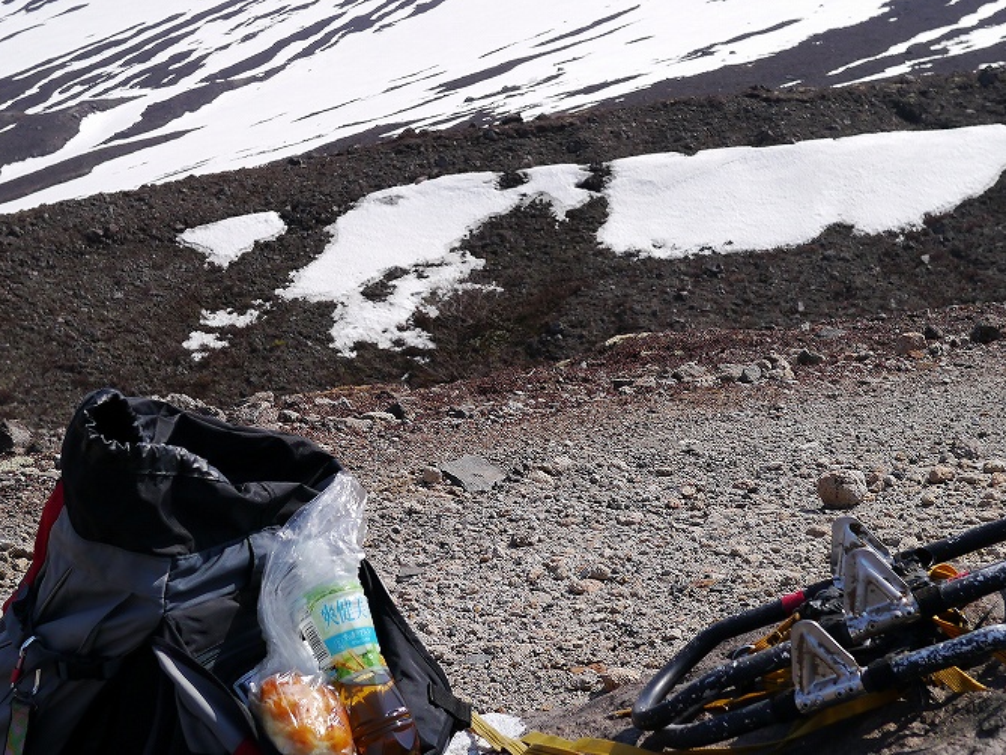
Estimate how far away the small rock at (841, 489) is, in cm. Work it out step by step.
Edges: (816, 489), (867, 489)
Real size: about 36.0 cm
Apparent size = 867 - 816 = 51 px
Focal length: about 1150 px
Depth = focal length * real size / apparent size = 1150 * 36.0 / 51 = 811.8 cm
